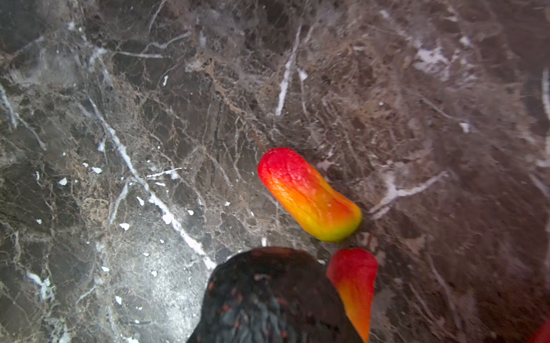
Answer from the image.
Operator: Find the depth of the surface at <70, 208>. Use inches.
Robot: Approx. 7.9 in.
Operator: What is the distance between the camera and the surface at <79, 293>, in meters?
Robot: Approx. 0.186 m.
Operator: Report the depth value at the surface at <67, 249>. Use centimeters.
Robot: Approx. 19.4 cm.
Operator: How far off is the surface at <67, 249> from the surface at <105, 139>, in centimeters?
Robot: Approx. 9.2 cm.
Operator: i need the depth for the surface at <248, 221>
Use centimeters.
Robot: Approx. 19.4 cm.
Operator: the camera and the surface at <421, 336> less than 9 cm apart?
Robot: No.
